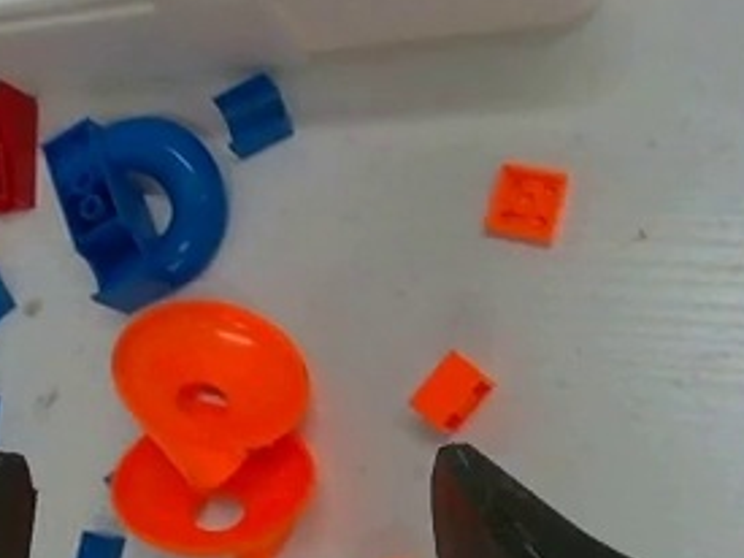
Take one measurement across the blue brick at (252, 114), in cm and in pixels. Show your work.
True span ≈ 1.9 cm
Edges: (237, 84), (269, 147)
Apparent span = √((269 − 237)² + (147 − 84)²) = 71 px
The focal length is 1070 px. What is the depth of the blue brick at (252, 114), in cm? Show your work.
Depth = focal length × true span ÷ apparent span = 1070 × 1.9 ÷ 71 = 28.6 cm
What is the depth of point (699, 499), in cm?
22.5
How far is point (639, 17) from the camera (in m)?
0.25
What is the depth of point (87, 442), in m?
0.28
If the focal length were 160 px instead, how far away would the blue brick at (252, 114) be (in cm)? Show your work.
Depth = focal length × true span ÷ apparent span = 160 × 1.9 ÷ 71 = 4.3 cm
